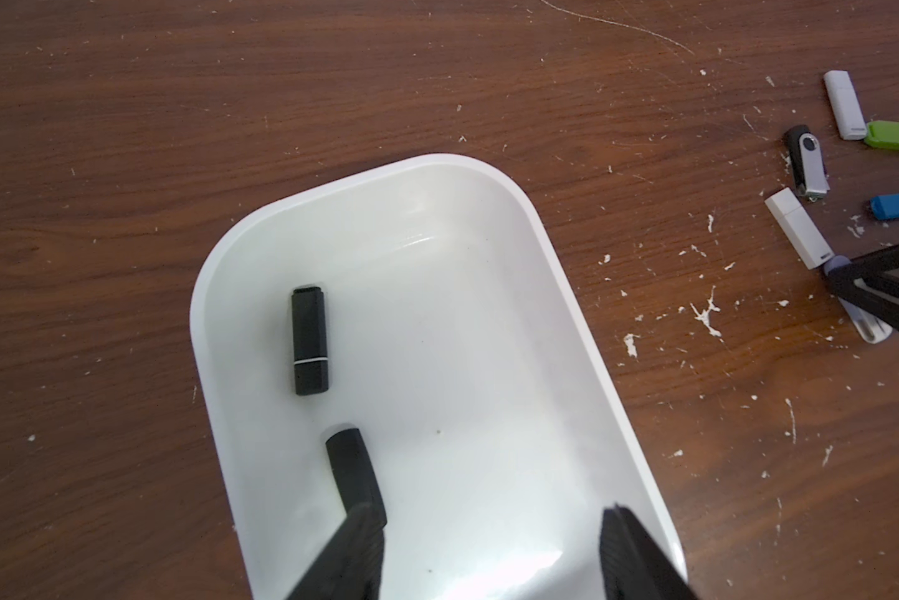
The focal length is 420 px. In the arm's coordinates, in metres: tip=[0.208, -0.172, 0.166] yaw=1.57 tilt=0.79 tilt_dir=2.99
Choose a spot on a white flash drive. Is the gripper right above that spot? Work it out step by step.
White flash drive: pixel (845, 103)
Spot straight below the gripper: (453, 449)
Offset right in the image ≈ 0.311 m
Offset up in the image ≈ 0.242 m
Image right, in the arm's axes = (cos(yaw), sin(yaw)) = (cos(1.57), sin(1.57)) = (0.001, 1.000)
Image up, in the arm's axes = (-sin(yaw), cos(yaw)) = (-1.000, 0.001)
Move = offset right * image right + offset up * image up = 0.311 * (0.001, 1.000) + 0.242 * (-1.000, 0.001) = (-0.242, 0.311) m
Target = tip + move = (0.208, -0.172) + (-0.242, 0.311) = (-0.034, 0.139) m
Length of the move = sqrt((-0.242)^2 + 0.311^2) = 0.394 m
Lined up (within 0.02 m)? 0.394 >= 0.02, so no
